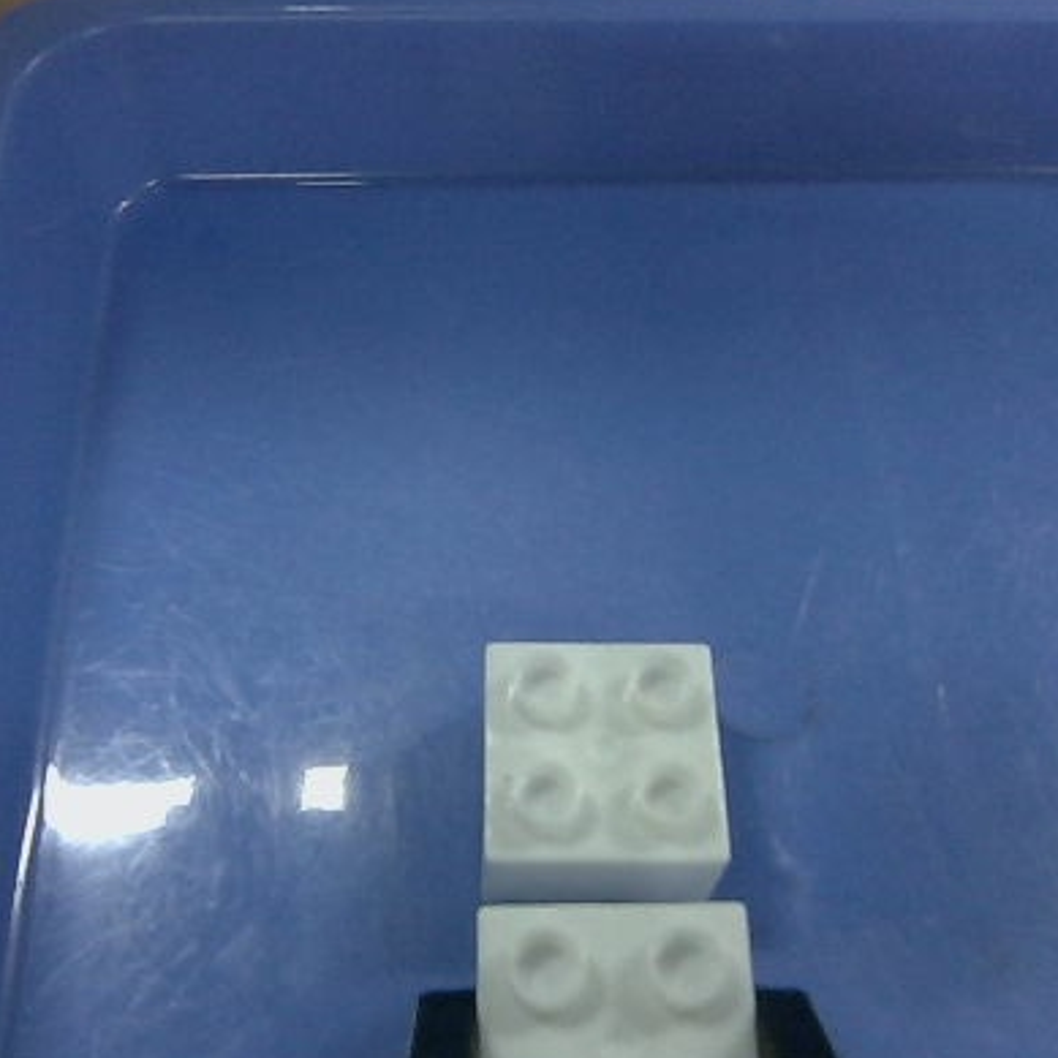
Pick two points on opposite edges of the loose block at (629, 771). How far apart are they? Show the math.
Physical span ≈ 3.2 cm
Edge pixels: (485, 771), (722, 771)
Span in the image = 722 − 485 = 237 px
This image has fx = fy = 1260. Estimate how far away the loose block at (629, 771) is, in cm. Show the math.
Distance from the camera = focal length × physical span ÷ span in the image = 1260 × 3.2 ÷ 237 = 17.0 cm
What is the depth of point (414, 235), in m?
0.242
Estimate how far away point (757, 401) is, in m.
0.224
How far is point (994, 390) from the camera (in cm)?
22.7
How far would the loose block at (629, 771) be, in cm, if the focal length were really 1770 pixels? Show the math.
Distance from the camera = focal length × physical span ÷ span in the image = 1770 × 3.2 ÷ 237 = 23.9 cm
